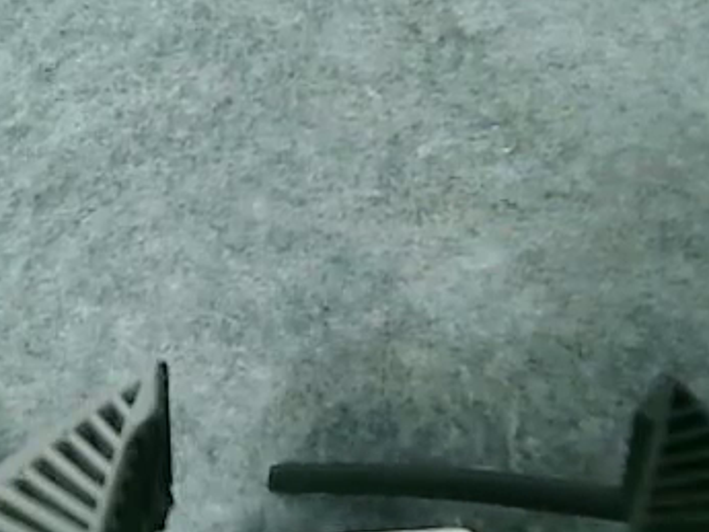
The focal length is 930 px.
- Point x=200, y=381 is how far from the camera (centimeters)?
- Estimated at 19.3 cm.
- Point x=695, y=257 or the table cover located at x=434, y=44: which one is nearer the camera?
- I'd say point x=695, y=257.
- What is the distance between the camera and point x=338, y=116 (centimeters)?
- Close to 21.7 cm.
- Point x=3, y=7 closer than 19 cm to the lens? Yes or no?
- No
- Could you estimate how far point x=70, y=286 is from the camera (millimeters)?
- About 208 mm.
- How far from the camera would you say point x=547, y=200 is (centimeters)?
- It's 19.9 cm away.
